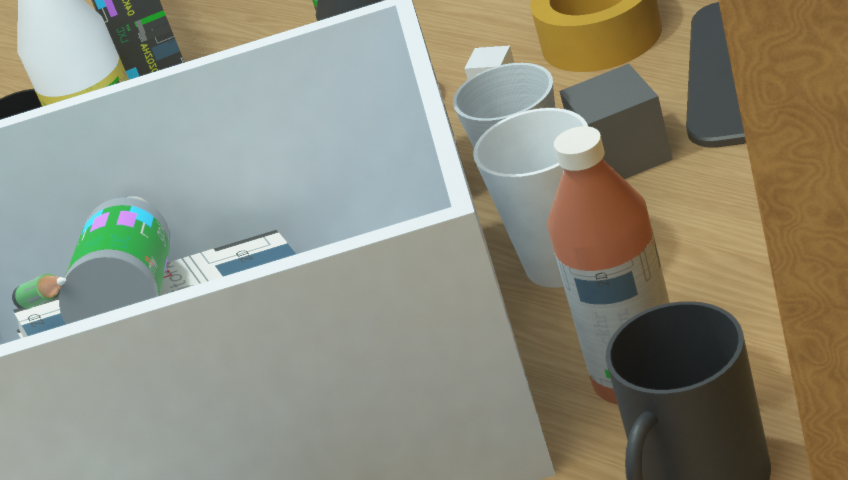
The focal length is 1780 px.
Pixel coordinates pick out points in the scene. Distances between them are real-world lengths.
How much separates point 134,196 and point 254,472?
0.293 metres

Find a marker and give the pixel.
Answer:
(37,291)

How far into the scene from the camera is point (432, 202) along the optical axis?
1.392 meters

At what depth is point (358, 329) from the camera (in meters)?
1.092

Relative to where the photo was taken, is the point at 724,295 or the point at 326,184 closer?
the point at 724,295

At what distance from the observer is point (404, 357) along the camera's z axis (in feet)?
3.638

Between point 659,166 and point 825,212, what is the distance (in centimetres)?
62.1

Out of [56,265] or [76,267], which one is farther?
[56,265]

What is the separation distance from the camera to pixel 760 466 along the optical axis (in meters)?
1.108

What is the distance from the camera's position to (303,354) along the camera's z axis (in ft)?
3.598

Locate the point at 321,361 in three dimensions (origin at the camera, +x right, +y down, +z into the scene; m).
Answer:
(-0.063, 0.075, 1.102)

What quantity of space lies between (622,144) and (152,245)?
0.400 meters

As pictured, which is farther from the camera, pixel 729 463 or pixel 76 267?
pixel 76 267

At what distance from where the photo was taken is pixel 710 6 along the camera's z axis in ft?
5.223

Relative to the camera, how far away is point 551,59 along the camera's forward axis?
1.597 metres

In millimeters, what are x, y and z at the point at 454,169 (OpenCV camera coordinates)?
(19, -44, 1098)

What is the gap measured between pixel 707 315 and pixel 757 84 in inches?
13.73

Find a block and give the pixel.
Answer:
(622, 119)

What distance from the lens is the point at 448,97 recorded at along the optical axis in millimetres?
1606
